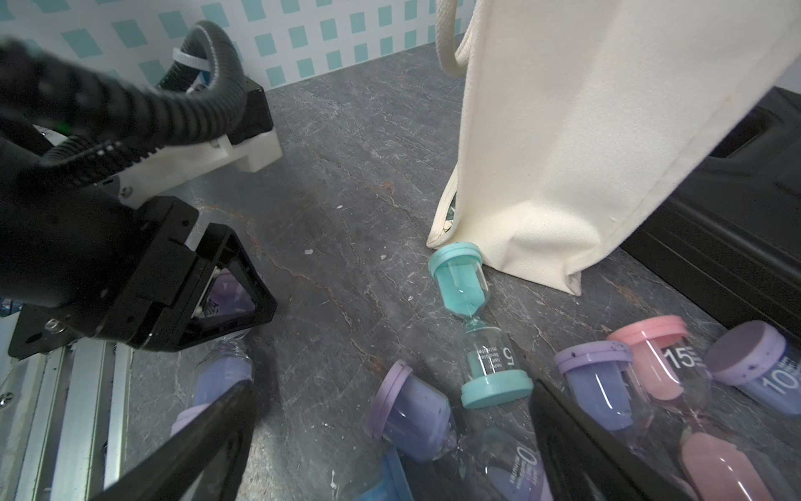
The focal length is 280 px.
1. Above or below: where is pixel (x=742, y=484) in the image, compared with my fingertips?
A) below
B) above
A)
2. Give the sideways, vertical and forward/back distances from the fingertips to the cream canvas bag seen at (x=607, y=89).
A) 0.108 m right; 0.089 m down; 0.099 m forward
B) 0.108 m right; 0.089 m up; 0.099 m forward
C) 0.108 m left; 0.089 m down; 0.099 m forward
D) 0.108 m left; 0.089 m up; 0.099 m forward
B)
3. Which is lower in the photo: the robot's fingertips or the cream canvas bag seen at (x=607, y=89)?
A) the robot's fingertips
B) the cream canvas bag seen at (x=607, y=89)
A)
